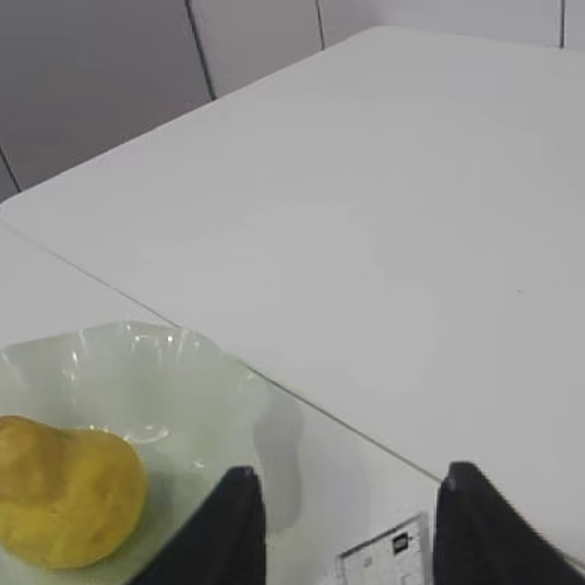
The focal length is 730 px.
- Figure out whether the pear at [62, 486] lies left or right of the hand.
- Pretty sure it's left.
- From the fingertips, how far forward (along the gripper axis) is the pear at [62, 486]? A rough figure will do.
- 20 centimetres.
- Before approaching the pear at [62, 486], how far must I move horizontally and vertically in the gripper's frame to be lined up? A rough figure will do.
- Move the gripper 13 centimetres left and 14 centimetres down.
